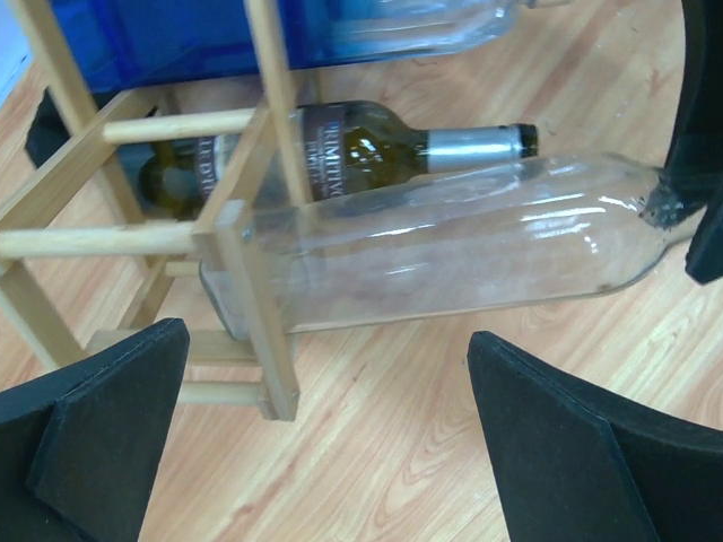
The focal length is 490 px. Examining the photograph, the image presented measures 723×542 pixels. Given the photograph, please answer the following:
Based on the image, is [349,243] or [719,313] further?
[719,313]

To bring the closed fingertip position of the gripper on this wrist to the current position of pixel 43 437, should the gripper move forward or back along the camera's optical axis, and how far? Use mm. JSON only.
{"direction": "back", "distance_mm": 74}

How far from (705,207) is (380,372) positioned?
0.857 feet

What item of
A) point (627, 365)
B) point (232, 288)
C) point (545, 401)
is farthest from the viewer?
point (627, 365)

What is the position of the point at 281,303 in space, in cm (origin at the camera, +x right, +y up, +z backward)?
(-3.7, -1.5, -22.1)

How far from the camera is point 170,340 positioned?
133 millimetres

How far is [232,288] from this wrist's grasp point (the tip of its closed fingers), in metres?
0.069

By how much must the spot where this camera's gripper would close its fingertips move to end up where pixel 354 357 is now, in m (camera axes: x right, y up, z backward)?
(0.004, -0.052, -0.260)

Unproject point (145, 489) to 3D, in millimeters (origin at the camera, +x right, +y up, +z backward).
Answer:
(-54, -55, -117)

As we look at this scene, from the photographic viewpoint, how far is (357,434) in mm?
404

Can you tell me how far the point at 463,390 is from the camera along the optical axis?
1.298 feet

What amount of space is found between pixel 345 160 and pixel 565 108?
207 mm

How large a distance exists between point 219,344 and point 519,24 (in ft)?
1.161

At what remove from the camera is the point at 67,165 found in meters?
0.244

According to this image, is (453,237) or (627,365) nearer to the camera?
(453,237)

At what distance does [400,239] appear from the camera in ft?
0.676

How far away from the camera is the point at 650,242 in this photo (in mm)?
196

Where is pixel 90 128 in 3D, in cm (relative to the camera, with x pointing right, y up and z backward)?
(-15.4, 8.1, -26.6)

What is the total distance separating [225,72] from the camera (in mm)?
292

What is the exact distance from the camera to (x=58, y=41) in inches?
9.76

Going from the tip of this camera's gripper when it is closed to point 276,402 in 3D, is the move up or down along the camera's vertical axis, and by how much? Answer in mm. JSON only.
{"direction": "down", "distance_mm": 47}

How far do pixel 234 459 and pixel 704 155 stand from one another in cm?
38.8

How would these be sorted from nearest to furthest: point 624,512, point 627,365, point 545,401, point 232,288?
point 624,512 → point 545,401 → point 232,288 → point 627,365

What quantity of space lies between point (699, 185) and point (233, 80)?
14.65 inches

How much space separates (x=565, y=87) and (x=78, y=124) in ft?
1.176

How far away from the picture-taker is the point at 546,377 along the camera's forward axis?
4.13 inches

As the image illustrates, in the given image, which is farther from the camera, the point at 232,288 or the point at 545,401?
the point at 232,288
